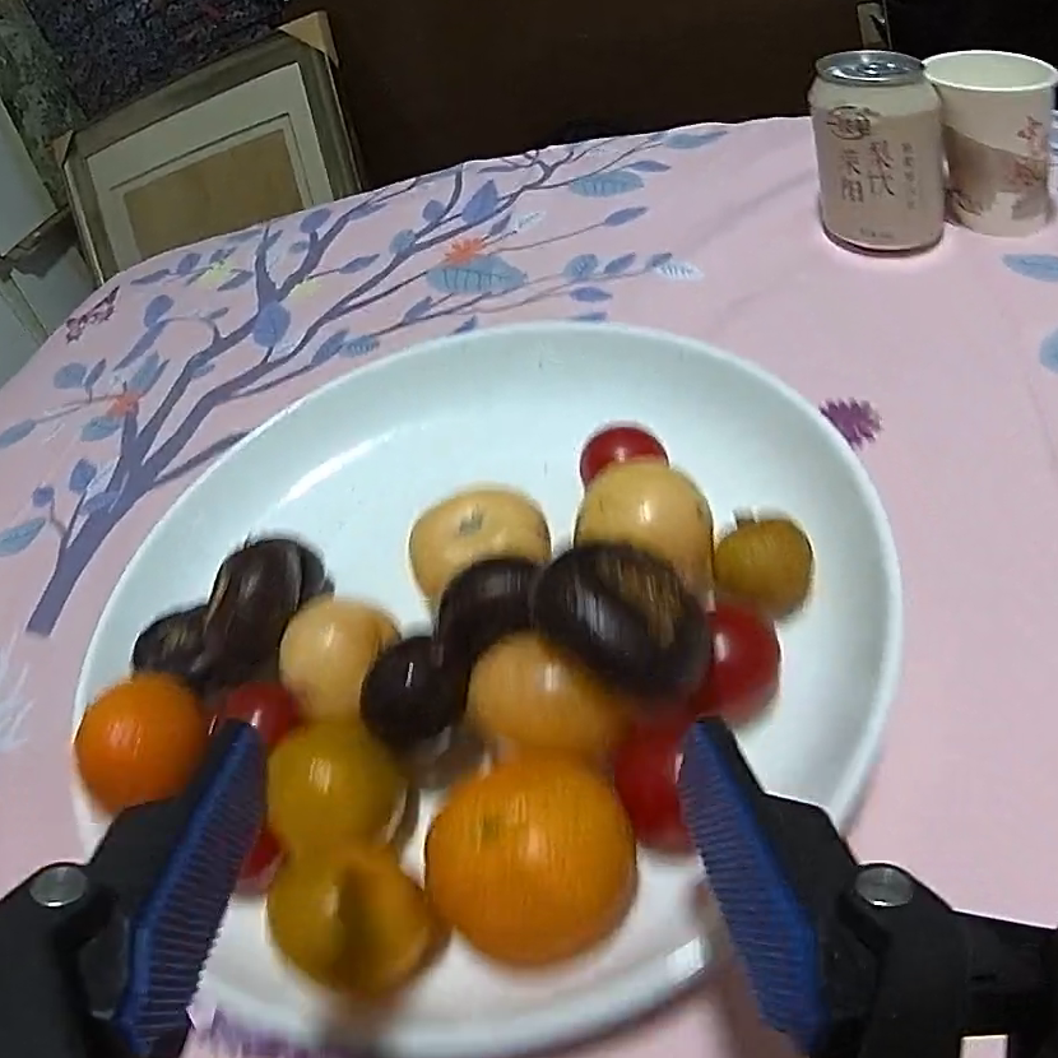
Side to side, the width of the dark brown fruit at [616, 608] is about 2.9 cm.
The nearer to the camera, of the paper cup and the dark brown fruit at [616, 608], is the dark brown fruit.
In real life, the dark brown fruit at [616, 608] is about 4.2 cm long.
